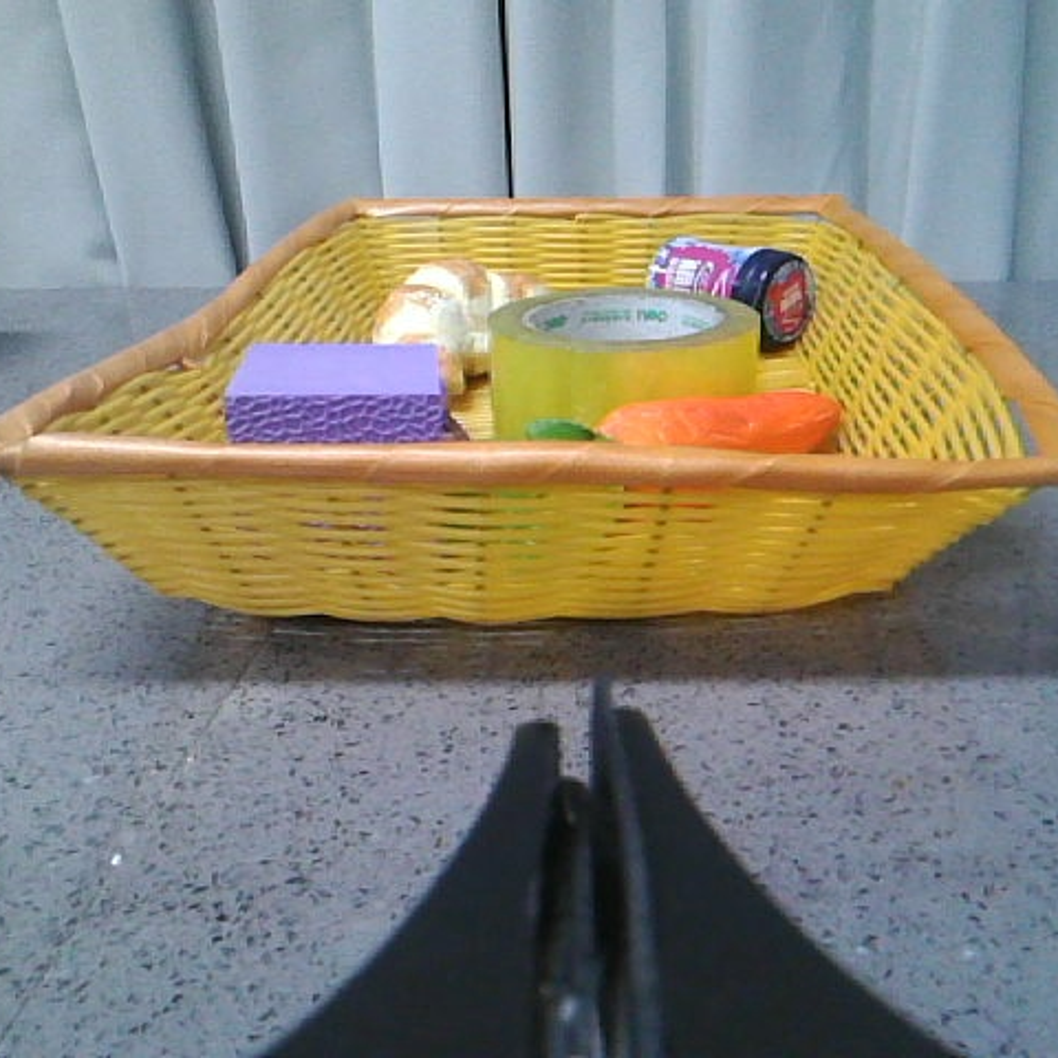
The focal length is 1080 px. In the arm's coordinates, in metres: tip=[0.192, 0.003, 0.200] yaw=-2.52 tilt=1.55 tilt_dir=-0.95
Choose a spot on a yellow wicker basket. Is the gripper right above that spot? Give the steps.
Yellow wicker basket: at (525, 530)
Where the gripper would land: below the image
Offset right in the image ~ -0.016 m
Offset up in the image ~ 0.160 m
Image right, in the arm's axes = (cos(yaw), sin(yaw)) = (cos(-2.52), sin(-2.52)) = (-0.813, -0.582)
Image up, in the arm's axes = (-sin(yaw), cos(yaw)) = (0.582, -0.813)
Move = offset right * image right + offset up * image up = -0.016 * (-0.813, -0.582) + 0.160 * (0.582, -0.813) = (0.106, -0.121) m
Target = tip + move = (0.192, 0.003) + (0.106, -0.121) = (0.298, -0.118) m
Distance to move = sqrt(0.106**2 + (-0.121)**2) = 0.161 m
Lined up (within 0.02 m)? 0.161 >= 0.02, so no
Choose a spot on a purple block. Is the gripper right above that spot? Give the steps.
Purple block: at (338, 393)
Where the gripper would land: below the image
Offset right in the image ~ -0.068 m
Offset up in the image ~ 0.197 m
Image right, in the arm's axes = (cos(yaw), sin(yaw)) = (cos(-2.52), sin(-2.52)) = (-0.813, -0.582)
Image up, in the arm's axes = (-sin(yaw), cos(yaw)) = (0.582, -0.813)
Move = offset right * image right + offset up * image up = -0.068 * (-0.813, -0.582) + 0.197 * (0.582, -0.813) = (0.170, -0.121) m
Target = tip + move = (0.192, 0.003) + (0.170, -0.121) = (0.362, -0.118) m
Distance to move = sqrt(0.170**2 + (-0.121)**2) = 0.209 m
Lined up (within 0.02 m)? 0.209 >= 0.02, so no
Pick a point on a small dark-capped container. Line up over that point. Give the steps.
Small dark-capped container: at (741, 278)
Where the gripper would land: below the image
Offset right in the image ~ 0.081 m
Offset up in the image ~ 0.440 m
Image right, in the arm's axes = (cos(yaw), sin(yaw)) = (cos(-2.52), sin(-2.52)) = (-0.813, -0.582)
Image up, in the arm's axes = (-sin(yaw), cos(yaw)) = (0.582, -0.813)
Move = offset right * image right + offset up * image up = 0.081 * (-0.813, -0.582) + 0.440 * (0.582, -0.813) = (0.190, -0.405) m
Target = tip + move = (0.192, 0.003) + (0.190, -0.405) = (0.382, -0.402) m
Distance to move = sqrt(0.190**2 + (-0.405)**2) = 0.447 m
Already lined up (within 0.02 m)? 0.447 >= 0.02, so no
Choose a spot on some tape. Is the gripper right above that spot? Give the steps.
Tape: at (624, 360)
Where the gripper would land: below the image
Offset right in the image ~ 0.016 m
Offset up in the image ~ 0.287 m
Image right, in the arm's axes = (cos(yaw), sin(yaw)) = (cos(-2.52), sin(-2.52)) = (-0.813, -0.582)
Image up, in the arm's axes = (-sin(yaw), cos(yaw)) = (0.582, -0.813)
Move = offset right * image right + offset up * image up = 0.016 * (-0.813, -0.582) + 0.287 * (0.582, -0.813) = (0.154, -0.243) m
Target = tip + move = (0.192, 0.003) + (0.154, -0.243) = (0.346, -0.240) m
Distance to move = sqrt(0.154**2 + (-0.243)**2) = 0.288 m
Lined up (within 0.02 m)? 0.288 >= 0.02, so no
